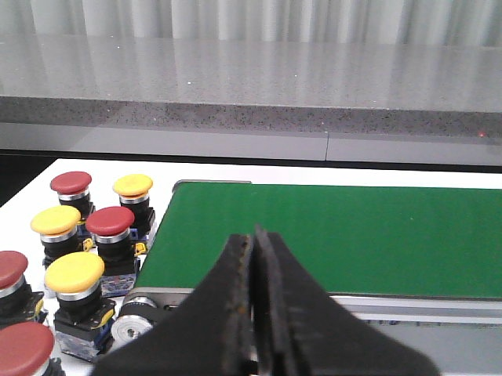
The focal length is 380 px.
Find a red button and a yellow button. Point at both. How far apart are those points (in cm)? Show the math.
Red button: at (110, 221), depth ≈ 32.0 cm
Yellow button: at (74, 273), depth ≈ 26.6 cm
Gap in the image plane ≈ 2.9 cm
Depth gap = 32.0 - 26.6 = 5.4 cm
Straight-line distance = √(gap in the image plane² + depth gap²) = √(2.9² + 5.4²) = 6.1 cm
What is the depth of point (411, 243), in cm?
30.8
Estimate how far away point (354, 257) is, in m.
0.292
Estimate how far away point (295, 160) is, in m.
0.591
